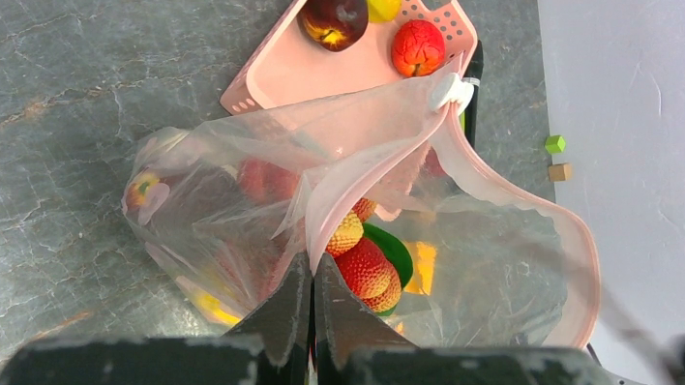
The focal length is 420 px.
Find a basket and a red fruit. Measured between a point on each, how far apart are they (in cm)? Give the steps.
Basket: at (289, 70), depth ~ 45.9 cm
Red fruit: at (417, 47), depth ~ 51.7 cm
Offset across the image ~ 16.1 cm
Depth offset = 51.7 - 45.9 = 5.8 cm
Straight-line distance = sqrt(offset across the image**2 + depth offset**2) = sqrt(16.1**2 + 5.8**2) = 17.1 cm
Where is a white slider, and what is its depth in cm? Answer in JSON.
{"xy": [452, 91], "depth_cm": 15.1}
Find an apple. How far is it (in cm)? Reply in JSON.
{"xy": [335, 10], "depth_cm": 43.1}
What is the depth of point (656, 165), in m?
0.71
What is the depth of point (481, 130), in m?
0.68
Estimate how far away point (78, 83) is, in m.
0.34
